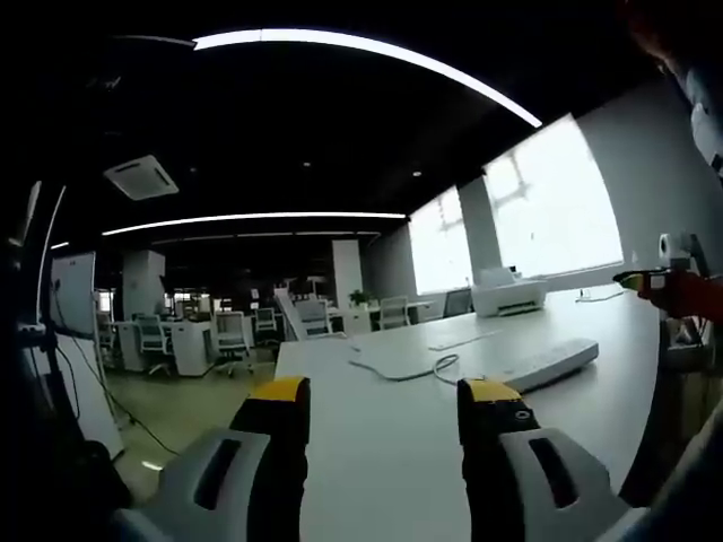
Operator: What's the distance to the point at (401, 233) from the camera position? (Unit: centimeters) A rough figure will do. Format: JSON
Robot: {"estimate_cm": 546}
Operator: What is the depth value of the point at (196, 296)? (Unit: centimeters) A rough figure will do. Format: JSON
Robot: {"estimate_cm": 431}
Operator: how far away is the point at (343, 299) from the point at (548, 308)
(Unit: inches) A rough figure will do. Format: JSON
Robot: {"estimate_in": 201}
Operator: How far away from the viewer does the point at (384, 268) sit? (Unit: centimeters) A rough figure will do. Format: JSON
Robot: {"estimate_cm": 623}
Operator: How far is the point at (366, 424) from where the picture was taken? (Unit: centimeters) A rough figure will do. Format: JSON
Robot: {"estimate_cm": 27}
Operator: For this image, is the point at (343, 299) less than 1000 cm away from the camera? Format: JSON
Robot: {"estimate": true}
